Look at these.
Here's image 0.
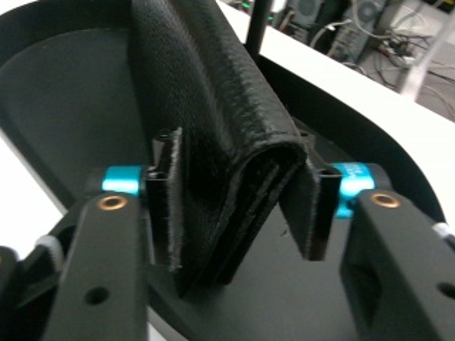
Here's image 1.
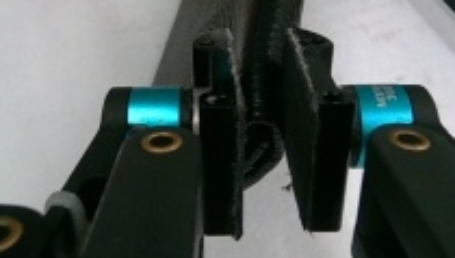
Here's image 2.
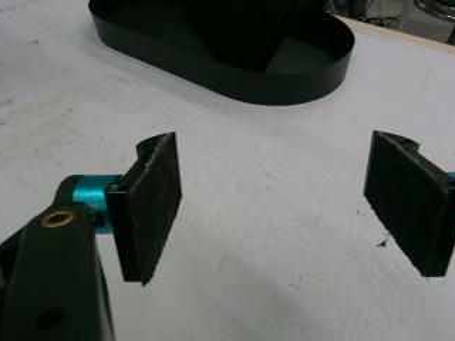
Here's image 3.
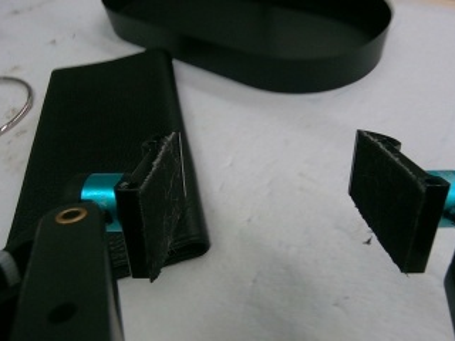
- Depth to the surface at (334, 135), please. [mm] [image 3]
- ~200mm.
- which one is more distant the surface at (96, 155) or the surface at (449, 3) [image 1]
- The surface at (449, 3).
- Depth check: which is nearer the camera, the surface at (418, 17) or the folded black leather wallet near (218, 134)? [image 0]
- The folded black leather wallet near (218, 134).
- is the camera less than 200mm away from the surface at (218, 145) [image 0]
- Yes.
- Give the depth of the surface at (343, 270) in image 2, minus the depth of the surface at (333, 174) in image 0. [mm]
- 78mm.
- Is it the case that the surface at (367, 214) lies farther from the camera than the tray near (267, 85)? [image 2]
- No.
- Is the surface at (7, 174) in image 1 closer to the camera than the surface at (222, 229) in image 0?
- No.
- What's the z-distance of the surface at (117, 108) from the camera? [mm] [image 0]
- ~200mm.
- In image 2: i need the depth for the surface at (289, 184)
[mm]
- ~198mm.
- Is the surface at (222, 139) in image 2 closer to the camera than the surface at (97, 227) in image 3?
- No.
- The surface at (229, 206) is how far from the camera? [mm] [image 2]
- ~187mm.
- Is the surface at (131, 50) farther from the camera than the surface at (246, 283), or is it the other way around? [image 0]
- The surface at (131, 50).
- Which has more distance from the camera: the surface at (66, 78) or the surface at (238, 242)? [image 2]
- The surface at (66, 78).
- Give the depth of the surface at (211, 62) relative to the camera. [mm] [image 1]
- ~92mm.
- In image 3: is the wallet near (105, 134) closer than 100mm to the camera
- No.
